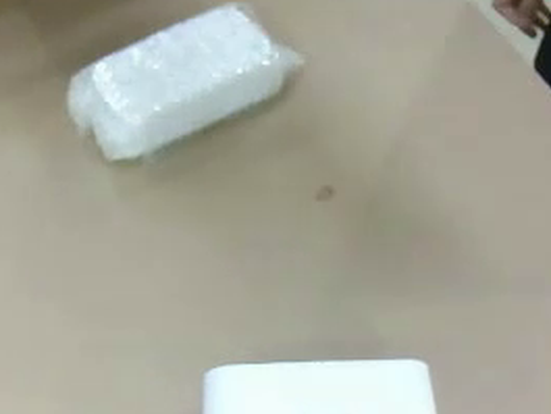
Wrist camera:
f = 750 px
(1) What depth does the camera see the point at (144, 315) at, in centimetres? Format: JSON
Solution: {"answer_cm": 51.5}
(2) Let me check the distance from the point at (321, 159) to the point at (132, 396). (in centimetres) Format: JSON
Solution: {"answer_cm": 23.7}
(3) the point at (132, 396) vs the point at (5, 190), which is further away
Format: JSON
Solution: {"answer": "point at (5, 190)"}
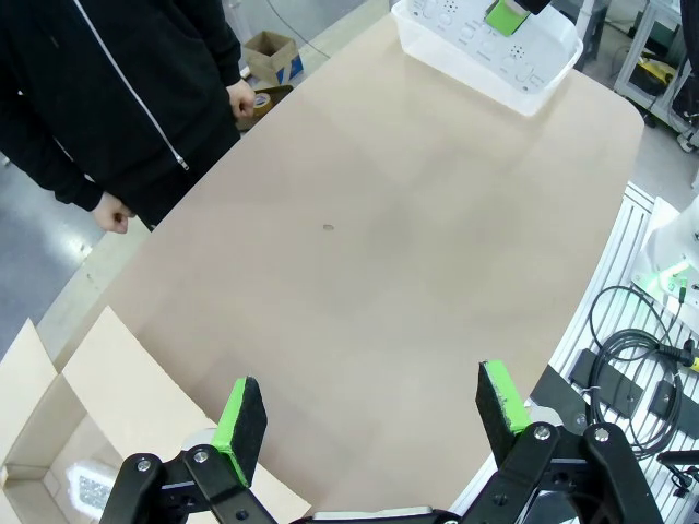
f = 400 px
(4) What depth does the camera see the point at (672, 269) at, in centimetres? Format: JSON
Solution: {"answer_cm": 56.5}
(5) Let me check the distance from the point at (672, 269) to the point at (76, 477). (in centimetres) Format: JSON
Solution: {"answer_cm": 104.6}
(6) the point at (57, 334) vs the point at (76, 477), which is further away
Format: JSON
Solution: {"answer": "point at (57, 334)"}
